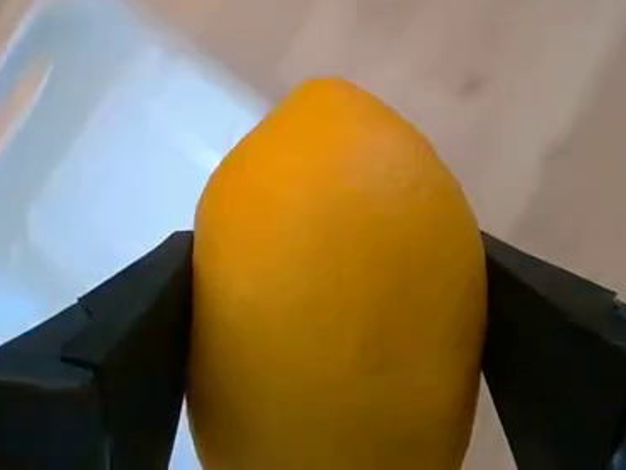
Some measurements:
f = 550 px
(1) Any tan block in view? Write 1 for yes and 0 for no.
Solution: 0
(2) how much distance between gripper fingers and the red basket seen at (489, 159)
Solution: I'd need a view that shows the red basket, and this one doesn't.
